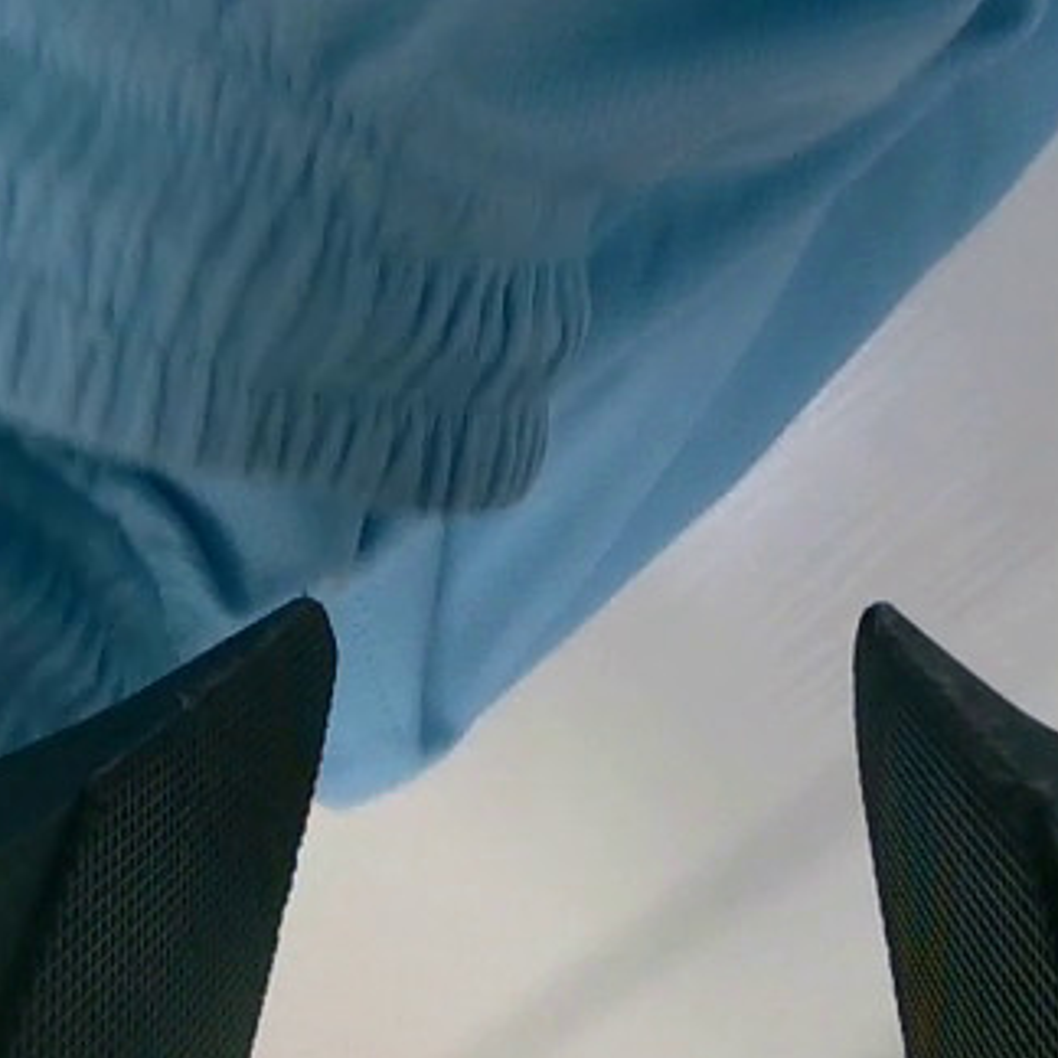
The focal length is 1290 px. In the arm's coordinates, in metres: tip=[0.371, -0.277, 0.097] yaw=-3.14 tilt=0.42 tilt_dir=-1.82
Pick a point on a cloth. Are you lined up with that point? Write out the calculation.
Cloth: at (321, 138)
Where the gripper would land: (555, 385)
Gap right in the image ≈ -0.030 m
Gap up in the image ≈ 0.047 m
Image right, in the arm's axes = (cos(yaw), sin(yaw)) = (cos(-3.14), sin(-3.14)) = (-1.000, -0.002)
Image up, in the arm's axes = (-sin(yaw), cos(yaw)) = (0.002, -1.000)
Move = gap right × image right + gap up × image up = -0.030 × (-1.000, -0.002) + 0.047 × (0.002, -1.000) = (0.030, -0.047) m
New position = tip + move = (0.371, -0.277) + (0.030, -0.047) = (0.401, -0.324) m
Length of the move = √(0.030² + (-0.047)²) = 0.056 m
Lined up (within 0.02 m)? 0.056 ≥ 0.02, so no
